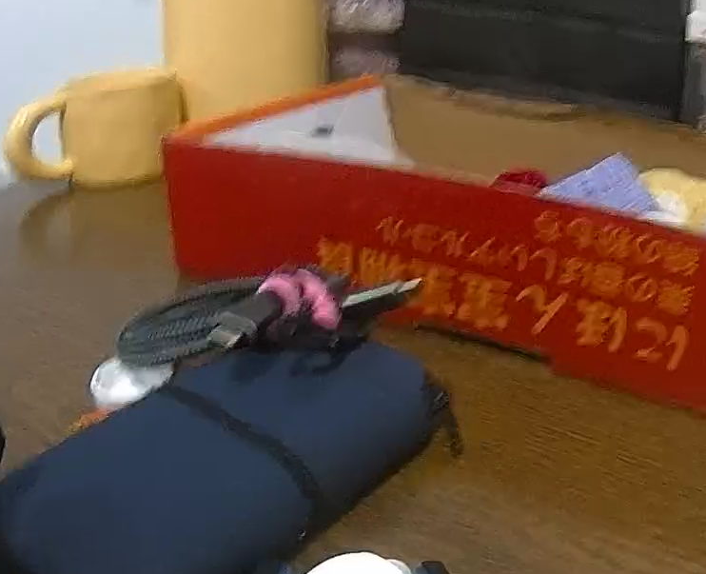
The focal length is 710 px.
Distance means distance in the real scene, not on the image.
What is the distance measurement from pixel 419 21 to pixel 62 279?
1.374 feet

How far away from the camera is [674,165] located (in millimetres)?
416

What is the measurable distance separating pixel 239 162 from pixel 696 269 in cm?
18.8

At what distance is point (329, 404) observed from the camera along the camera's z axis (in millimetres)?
200

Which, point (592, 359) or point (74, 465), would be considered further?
point (592, 359)

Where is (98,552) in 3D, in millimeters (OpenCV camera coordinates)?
(-59, 59, 147)

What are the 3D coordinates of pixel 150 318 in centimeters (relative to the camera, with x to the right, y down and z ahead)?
(-8.2, 1.1, 28.0)

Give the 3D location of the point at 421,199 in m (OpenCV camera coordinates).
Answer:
(0.026, -0.033, 0.266)

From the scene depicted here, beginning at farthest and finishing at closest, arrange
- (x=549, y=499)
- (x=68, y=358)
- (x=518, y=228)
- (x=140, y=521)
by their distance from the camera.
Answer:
(x=68, y=358) → (x=518, y=228) → (x=549, y=499) → (x=140, y=521)

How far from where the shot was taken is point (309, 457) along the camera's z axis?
18.2 cm

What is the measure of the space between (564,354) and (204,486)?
0.152 meters

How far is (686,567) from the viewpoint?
0.174m

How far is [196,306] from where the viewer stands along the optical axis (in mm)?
292

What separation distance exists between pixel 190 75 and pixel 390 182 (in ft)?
1.115

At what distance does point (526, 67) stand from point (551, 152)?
164 millimetres

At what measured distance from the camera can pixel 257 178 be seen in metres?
0.301

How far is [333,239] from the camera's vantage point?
0.294m

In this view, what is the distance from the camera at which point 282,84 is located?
0.557 metres

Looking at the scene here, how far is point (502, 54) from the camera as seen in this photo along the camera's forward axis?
594mm

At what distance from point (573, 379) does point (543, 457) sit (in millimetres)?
53

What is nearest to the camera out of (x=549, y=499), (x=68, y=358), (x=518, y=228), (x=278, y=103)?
(x=549, y=499)

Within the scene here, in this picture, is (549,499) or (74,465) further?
(549,499)

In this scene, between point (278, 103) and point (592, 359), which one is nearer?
point (592, 359)
